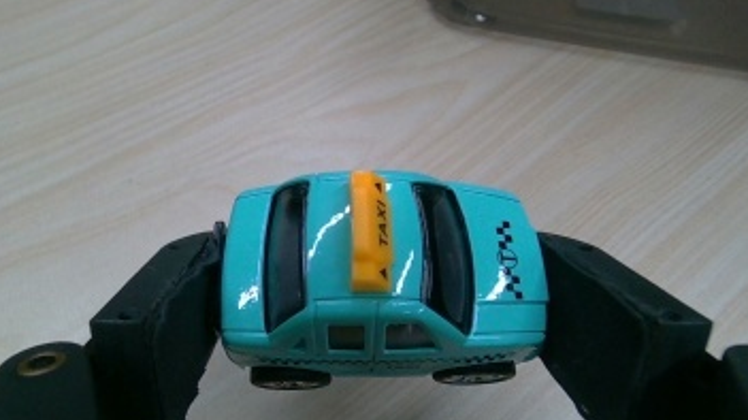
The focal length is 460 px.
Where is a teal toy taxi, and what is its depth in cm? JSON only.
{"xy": [384, 284], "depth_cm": 6.8}
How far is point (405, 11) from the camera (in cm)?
23.6
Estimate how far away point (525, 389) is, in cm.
14.2
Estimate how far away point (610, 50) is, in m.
0.223
